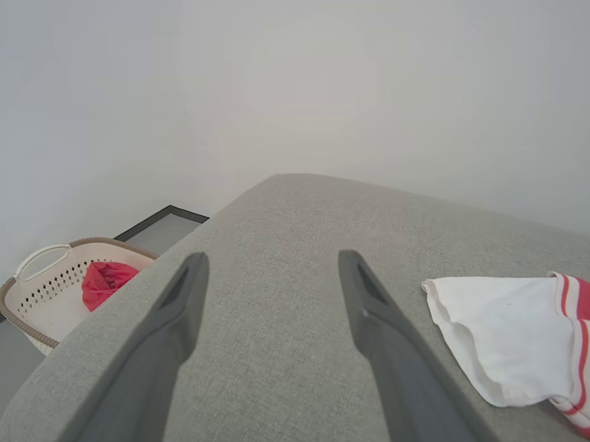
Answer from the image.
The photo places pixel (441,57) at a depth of 576 millimetres.
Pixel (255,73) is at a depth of 728 millimetres.
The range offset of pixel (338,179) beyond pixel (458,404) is 443 millimetres.
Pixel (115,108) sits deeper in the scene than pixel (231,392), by 564 millimetres.
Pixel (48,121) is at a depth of 656 millimetres.
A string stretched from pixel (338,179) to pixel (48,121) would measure 627 millimetres.
